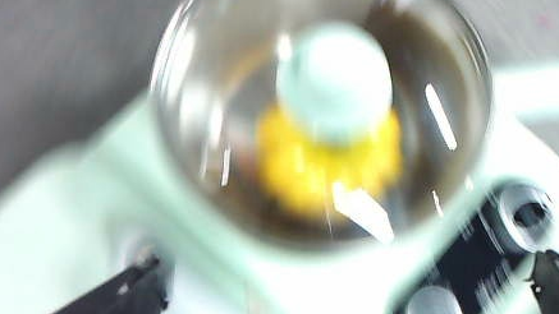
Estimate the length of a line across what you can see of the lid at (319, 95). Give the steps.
Real size ≈ 15.0 cm
Edges: (164, 38), (479, 154)
Apparent size = √((479 − 164)² + (154 − 38)²) = 336 px
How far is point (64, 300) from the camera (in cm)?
28.5
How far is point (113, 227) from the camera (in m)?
0.292
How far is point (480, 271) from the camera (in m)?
0.338
